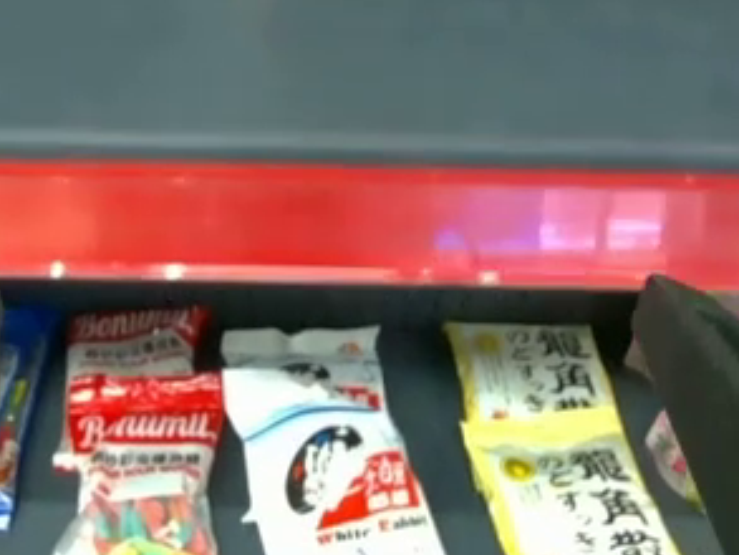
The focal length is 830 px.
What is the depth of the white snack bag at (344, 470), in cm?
56.9
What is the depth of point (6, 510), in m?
0.58
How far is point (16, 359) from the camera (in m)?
0.66
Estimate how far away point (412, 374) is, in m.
0.67
